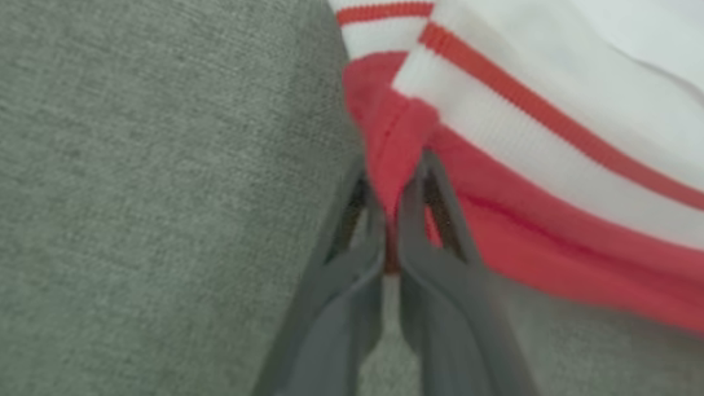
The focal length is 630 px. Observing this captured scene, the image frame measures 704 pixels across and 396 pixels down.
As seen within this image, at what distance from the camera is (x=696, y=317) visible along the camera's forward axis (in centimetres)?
14.9

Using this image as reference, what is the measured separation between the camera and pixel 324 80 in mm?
135

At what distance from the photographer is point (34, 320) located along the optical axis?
0.341 feet

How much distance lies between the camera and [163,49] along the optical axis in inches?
4.87

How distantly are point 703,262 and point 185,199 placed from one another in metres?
0.115

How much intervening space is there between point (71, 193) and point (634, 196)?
0.113 metres

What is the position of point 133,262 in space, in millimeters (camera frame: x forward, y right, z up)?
(111, -37, -11)

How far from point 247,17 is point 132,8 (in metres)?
0.023

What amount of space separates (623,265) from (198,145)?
97mm

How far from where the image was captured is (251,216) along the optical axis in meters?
0.121

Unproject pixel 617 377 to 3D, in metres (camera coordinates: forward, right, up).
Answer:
(0.148, 0.063, -0.042)

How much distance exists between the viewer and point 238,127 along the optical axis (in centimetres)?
12.5

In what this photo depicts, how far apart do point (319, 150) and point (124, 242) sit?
0.042 metres

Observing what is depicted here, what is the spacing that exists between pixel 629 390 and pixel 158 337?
0.354ft

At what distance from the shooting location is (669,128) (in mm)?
135

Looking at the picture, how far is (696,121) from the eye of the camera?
0.449 ft

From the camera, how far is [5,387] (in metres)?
0.101

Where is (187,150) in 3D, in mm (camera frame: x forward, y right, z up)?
(120, -31, 9)
